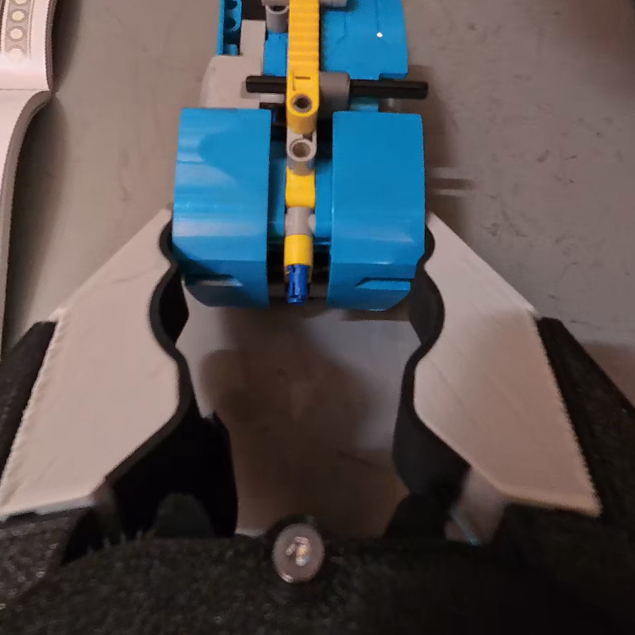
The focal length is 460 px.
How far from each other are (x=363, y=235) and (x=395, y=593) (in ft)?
0.263

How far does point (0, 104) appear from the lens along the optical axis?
15.4 centimetres

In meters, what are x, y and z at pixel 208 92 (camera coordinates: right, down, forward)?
(-0.032, -0.067, 0.127)

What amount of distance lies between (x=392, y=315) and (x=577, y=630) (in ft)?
0.386

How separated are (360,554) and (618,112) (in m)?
0.215

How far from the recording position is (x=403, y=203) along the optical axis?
116 mm

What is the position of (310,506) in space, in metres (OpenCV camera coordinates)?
(-0.003, 0.055, 0.151)

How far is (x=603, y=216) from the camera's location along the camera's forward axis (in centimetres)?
17.9

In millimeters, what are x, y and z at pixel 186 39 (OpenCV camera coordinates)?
(-57, -121, 183)

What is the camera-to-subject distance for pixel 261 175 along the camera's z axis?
11.6 centimetres

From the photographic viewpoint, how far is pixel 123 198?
166 millimetres

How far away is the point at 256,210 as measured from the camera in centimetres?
11.6

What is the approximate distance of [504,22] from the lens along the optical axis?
196 millimetres

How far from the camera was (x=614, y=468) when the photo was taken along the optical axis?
6.9 cm

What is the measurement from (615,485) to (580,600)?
0.066ft

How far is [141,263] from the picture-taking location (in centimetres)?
10.3

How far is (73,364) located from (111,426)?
17 millimetres

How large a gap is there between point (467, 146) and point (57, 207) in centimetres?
16.0
